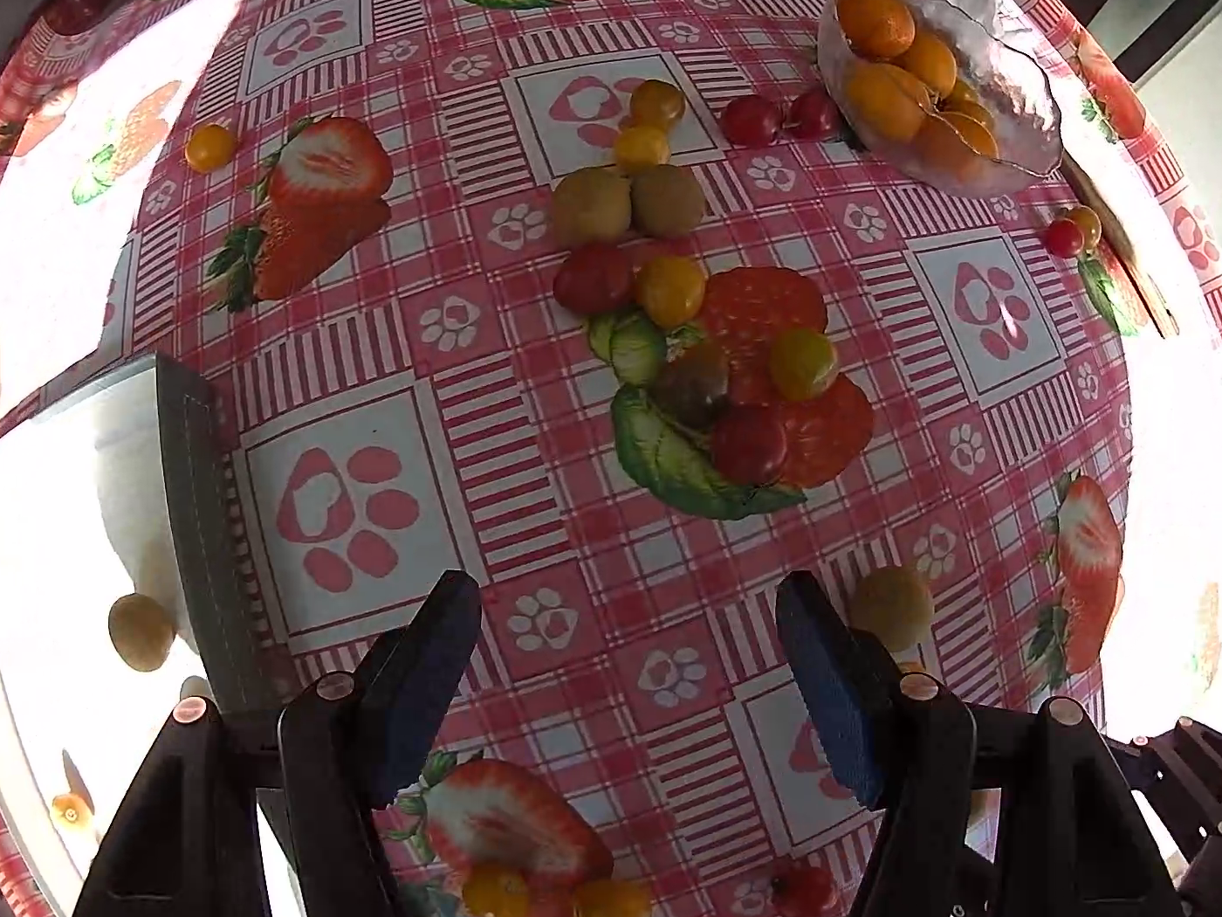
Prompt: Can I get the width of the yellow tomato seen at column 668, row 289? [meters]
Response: around 0.022m

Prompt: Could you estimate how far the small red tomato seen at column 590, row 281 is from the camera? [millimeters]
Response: around 151mm

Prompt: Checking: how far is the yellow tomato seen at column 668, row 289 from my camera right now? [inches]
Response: around 6.0in

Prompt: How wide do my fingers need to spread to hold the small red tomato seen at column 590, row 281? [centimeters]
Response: around 2.3cm

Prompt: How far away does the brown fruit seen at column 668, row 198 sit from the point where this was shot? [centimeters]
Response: around 15.7cm

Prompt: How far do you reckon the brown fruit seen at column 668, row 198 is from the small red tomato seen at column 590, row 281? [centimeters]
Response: around 3.8cm

